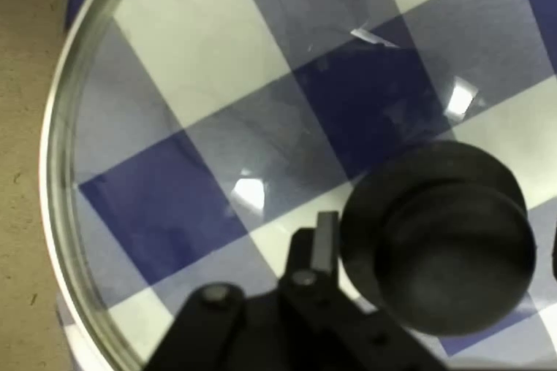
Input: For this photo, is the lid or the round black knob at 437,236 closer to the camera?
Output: The round black knob
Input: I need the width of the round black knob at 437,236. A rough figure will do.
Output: 6 cm
